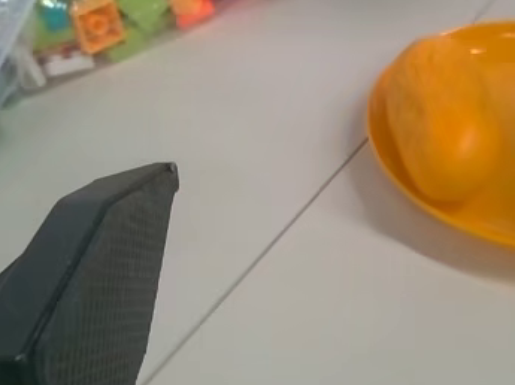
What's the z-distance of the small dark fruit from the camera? I can't tell, because I don't see any small dark fruit.
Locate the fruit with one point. <441, 126>
